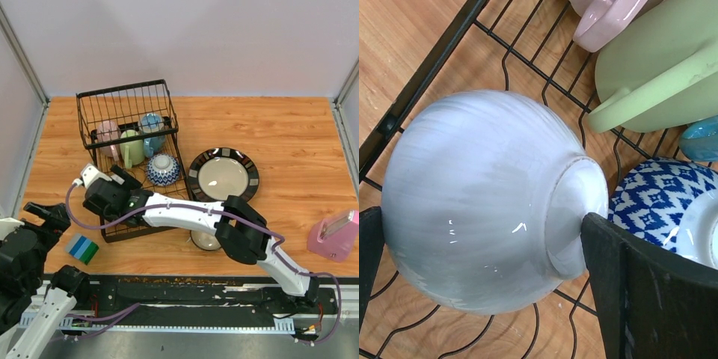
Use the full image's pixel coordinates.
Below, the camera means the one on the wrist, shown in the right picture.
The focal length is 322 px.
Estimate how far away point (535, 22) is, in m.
0.254
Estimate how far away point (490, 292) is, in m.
0.130
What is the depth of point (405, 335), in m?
0.222
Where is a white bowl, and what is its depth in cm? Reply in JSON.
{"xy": [480, 197], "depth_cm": 12.1}
